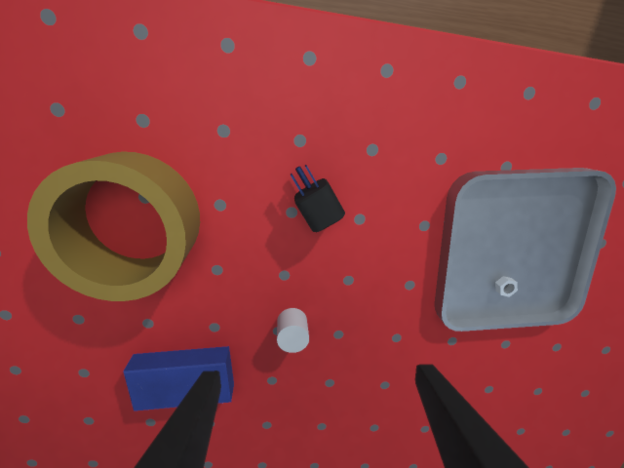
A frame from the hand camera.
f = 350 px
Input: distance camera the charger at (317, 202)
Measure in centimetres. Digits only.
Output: 25.9
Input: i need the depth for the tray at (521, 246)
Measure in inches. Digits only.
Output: 12.6
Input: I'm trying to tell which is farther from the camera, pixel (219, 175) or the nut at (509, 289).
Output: nut at (509, 289)
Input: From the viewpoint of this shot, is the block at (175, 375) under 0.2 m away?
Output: No
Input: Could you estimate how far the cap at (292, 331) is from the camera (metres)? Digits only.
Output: 0.301
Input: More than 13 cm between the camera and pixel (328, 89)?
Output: Yes
